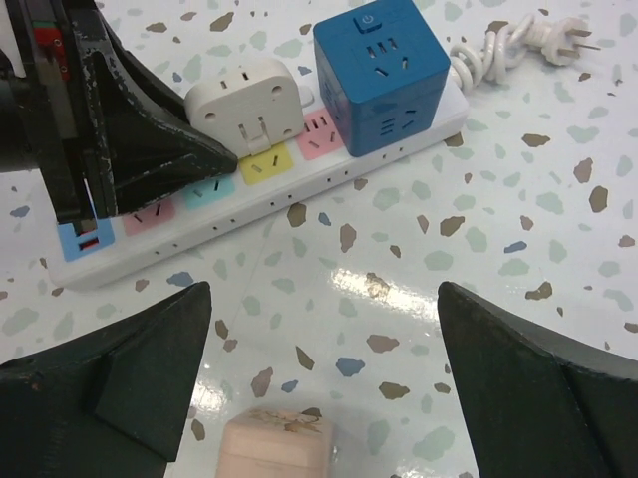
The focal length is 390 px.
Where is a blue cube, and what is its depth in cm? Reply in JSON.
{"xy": [382, 60], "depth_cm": 21.0}
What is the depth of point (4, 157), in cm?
16.0
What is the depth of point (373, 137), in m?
0.241
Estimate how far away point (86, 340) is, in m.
0.091
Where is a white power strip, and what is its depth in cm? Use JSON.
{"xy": [282, 176], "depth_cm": 25.9}
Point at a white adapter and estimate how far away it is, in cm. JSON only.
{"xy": [246, 109], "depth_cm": 21.8}
